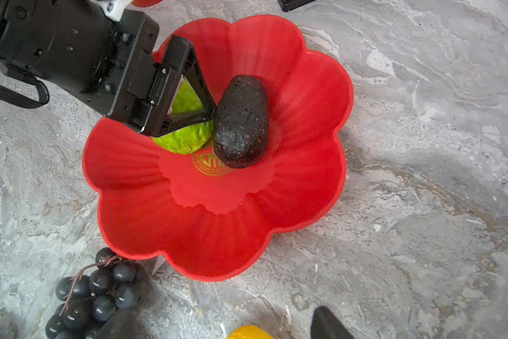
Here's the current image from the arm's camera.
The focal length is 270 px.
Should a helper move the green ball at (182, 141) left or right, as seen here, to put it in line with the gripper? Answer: right
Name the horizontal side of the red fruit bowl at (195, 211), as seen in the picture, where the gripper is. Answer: right
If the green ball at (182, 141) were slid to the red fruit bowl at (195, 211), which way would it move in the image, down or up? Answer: down
